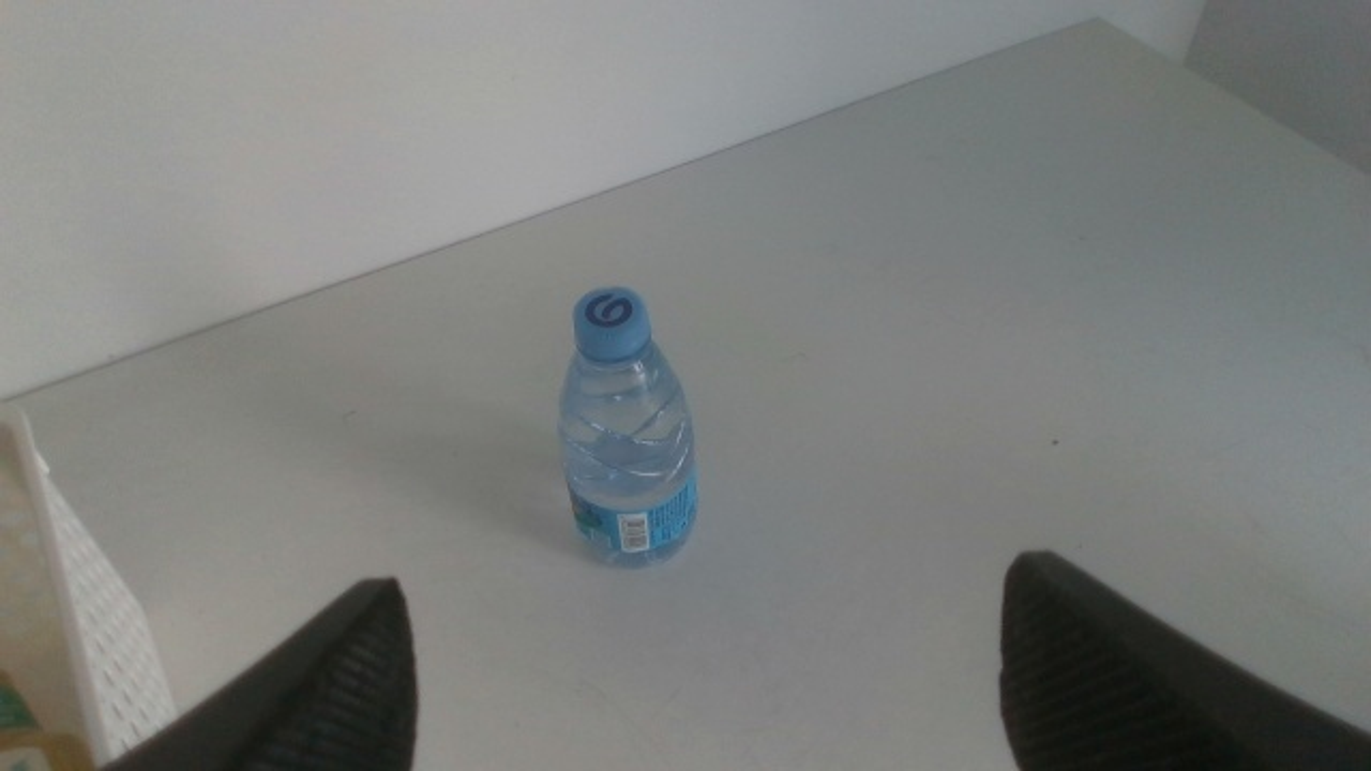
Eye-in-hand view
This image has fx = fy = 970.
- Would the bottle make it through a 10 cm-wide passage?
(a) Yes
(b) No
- (a) Yes
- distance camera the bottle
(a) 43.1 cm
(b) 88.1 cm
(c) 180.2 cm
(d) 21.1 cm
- (a) 43.1 cm
